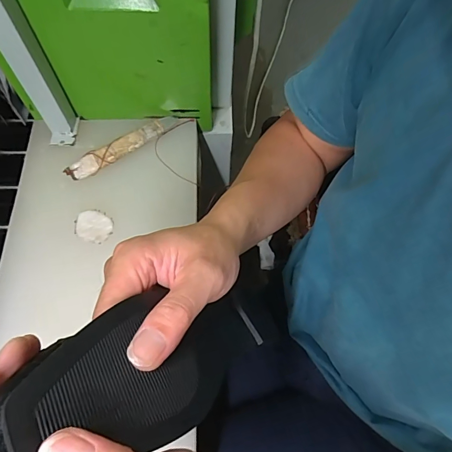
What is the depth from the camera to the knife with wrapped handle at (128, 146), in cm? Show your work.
Edge pixels: (70, 175), (170, 117)
Real size parallel to the image plane ≈ 16.1 cm
Size in the image = √((170 - 70)² + (175 - 117)²) = 116 px
Focal length ≈ 370 px
Distance from the camera = focal length · real size / size in the image = 370 · 16.1 / 116 = 51.4 cm
